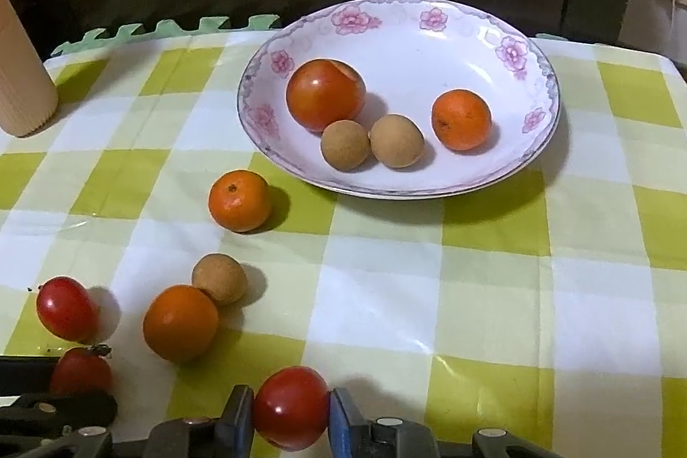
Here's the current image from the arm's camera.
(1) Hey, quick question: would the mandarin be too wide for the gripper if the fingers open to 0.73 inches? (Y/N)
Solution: Y
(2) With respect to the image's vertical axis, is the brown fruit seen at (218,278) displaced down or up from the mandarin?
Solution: down
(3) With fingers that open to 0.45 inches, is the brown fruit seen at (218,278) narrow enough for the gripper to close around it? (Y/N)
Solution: N
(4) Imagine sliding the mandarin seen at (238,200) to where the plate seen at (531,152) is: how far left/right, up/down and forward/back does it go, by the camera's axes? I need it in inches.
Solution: 5.5 inches right, 0.8 inches up, 1.4 inches back
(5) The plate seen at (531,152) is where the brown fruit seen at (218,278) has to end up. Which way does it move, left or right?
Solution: right
